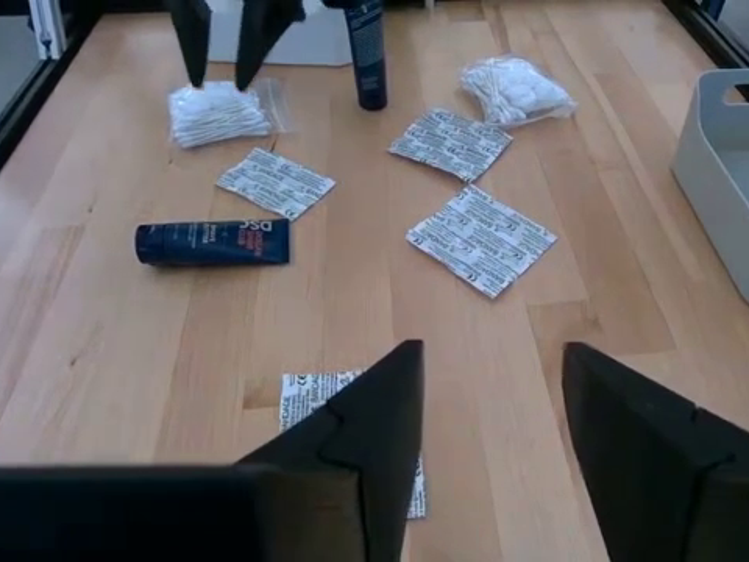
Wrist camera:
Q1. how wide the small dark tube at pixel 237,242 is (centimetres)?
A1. It's about 3.2 centimetres across.

